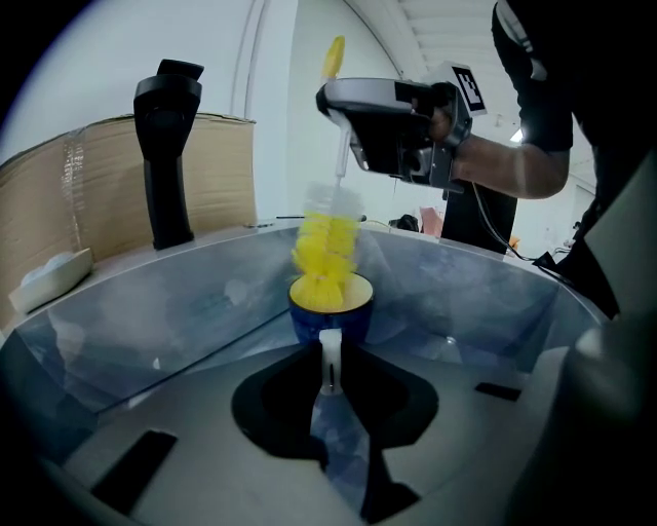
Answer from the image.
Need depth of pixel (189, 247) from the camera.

~0.125 metres

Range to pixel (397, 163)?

~0.170 metres

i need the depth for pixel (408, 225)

~2.046 metres

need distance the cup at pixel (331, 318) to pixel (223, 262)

~0.126 metres

